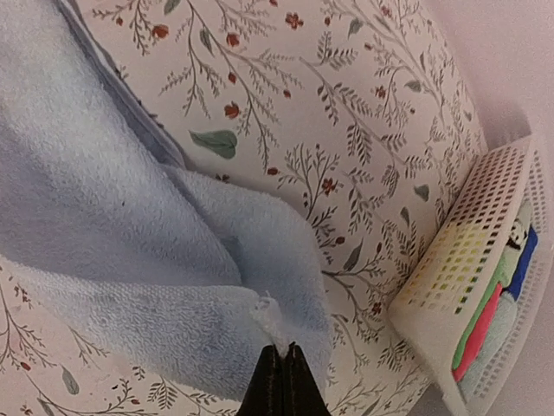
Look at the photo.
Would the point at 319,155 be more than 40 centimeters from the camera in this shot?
no
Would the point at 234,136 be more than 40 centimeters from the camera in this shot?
no
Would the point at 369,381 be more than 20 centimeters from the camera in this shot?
yes
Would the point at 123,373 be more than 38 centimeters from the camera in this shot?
no
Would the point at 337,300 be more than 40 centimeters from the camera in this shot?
no
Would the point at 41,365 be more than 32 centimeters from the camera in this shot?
no
